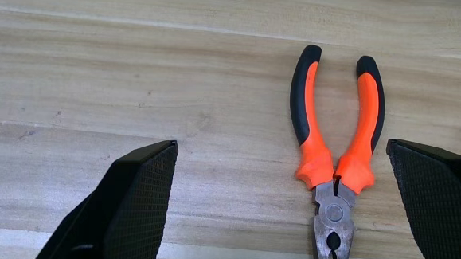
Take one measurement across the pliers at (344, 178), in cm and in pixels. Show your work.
Real size ≈ 4.5 cm
Opposite edges: (298, 178), (374, 178)
Size in pixels = 374 - 298 = 76 px
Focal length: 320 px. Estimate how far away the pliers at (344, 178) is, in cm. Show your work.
Depth = focal length × real size / size in pixels = 320 × 4.5 / 76 = 18.9 cm
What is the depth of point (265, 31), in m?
0.233
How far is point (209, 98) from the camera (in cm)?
21.0
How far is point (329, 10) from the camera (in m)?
0.244
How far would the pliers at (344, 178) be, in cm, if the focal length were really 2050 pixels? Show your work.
Depth = focal length × real size / size in pixels = 2050 × 4.5 / 76 = 121.4 cm
